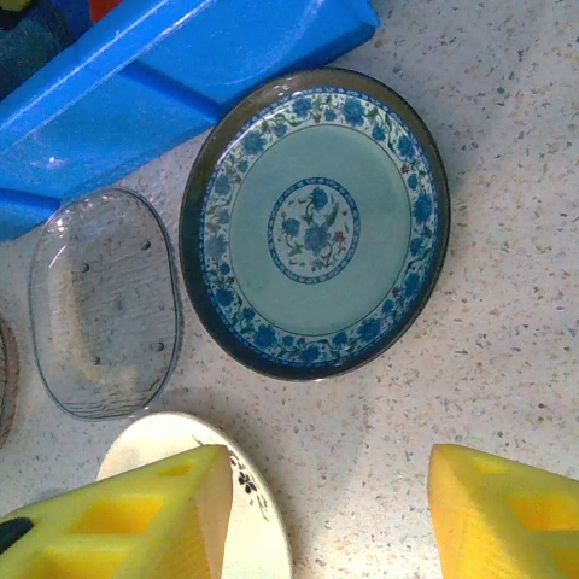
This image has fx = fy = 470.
**Moving sideways at a steady speed, the plastic bin near (156, 72) would exit the picture quickest by heading which way, right or left?**
Left

**If a crop mistakenly cut the part of the plastic bin near (156, 72) out of the photo, which half was removed, left or right?**
Left

